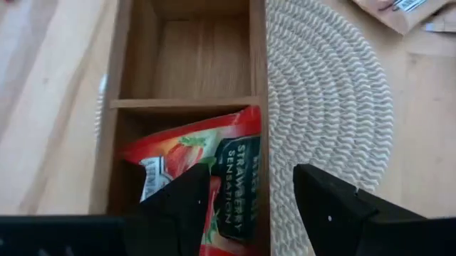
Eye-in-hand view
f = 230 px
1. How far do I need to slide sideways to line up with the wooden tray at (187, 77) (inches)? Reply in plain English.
The side offset from the fingertips to the wooden tray at (187, 77) works out to 1.5 in left.
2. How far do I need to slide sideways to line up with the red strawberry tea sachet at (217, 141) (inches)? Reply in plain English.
The side offset from the fingertips to the red strawberry tea sachet at (217, 141) works out to 0.6 in left.
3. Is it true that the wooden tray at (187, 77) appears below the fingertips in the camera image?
No.
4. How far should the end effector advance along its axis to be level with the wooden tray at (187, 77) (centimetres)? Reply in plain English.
In the gripper's forward direction, the gap from the tips to the wooden tray at (187, 77) measures 5.8 cm.
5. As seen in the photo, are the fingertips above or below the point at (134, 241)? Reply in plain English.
In the photo, the fingertips are above the point at (134, 241).
